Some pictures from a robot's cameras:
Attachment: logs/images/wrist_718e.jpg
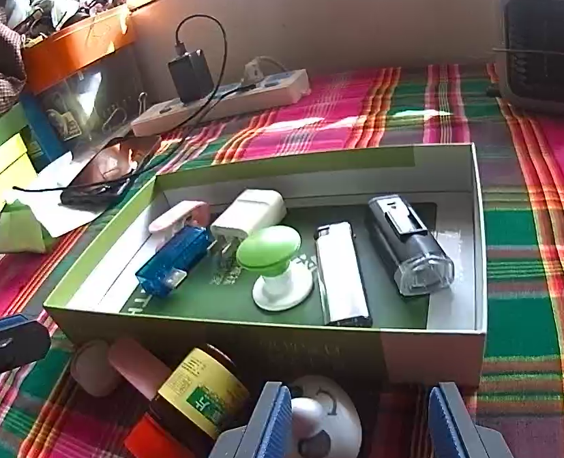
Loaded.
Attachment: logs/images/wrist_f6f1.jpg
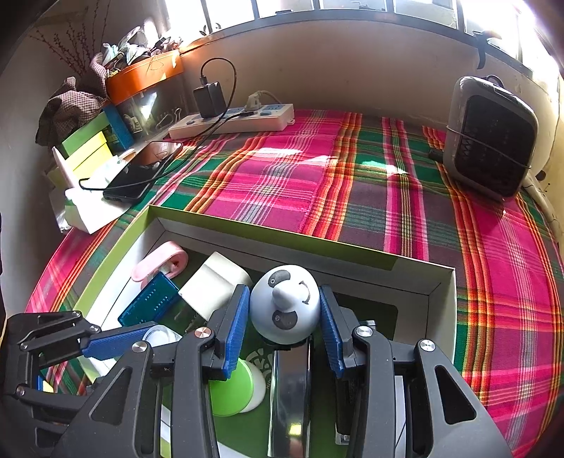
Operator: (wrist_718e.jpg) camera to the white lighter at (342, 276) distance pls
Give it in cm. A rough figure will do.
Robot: 21
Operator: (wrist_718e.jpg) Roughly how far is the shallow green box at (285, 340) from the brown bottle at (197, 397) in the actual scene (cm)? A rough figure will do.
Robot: 4
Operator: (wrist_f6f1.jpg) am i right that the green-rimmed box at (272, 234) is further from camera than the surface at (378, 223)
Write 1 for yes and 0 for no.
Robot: 0
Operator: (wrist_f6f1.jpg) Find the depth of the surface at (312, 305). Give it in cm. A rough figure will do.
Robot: 11
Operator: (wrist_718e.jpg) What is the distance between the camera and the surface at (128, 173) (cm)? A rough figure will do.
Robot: 45
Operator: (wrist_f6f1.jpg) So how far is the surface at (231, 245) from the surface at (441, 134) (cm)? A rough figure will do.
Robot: 39
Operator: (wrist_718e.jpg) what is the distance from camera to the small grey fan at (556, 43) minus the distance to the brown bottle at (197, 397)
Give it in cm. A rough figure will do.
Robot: 14
